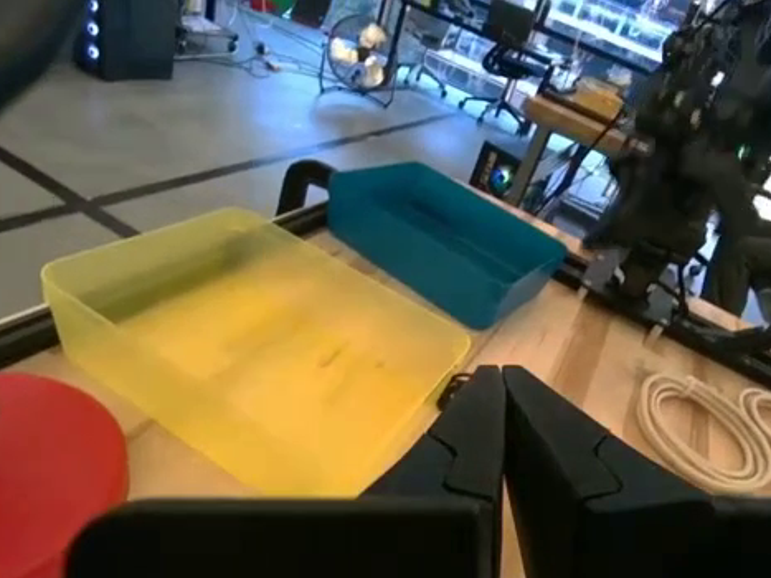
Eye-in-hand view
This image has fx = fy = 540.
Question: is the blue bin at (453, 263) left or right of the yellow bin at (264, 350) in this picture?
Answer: right

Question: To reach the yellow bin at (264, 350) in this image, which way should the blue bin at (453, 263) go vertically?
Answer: down

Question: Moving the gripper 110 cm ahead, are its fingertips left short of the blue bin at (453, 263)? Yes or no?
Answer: No.

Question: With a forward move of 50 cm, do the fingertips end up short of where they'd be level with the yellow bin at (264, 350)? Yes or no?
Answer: No.

